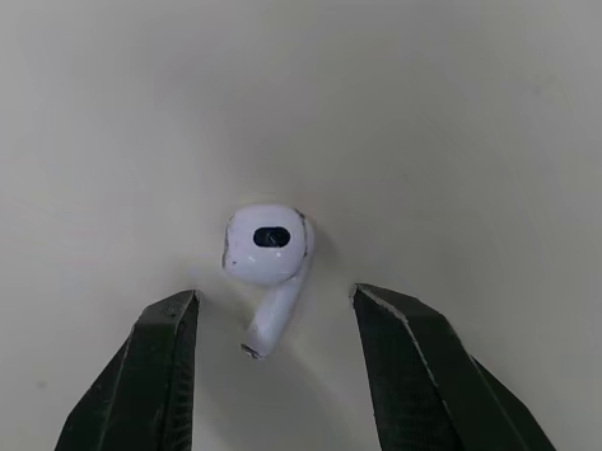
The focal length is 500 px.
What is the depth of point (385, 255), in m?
0.101
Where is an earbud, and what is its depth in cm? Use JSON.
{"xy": [270, 239], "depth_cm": 9.2}
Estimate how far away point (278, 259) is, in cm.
9.2
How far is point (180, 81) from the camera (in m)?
0.094
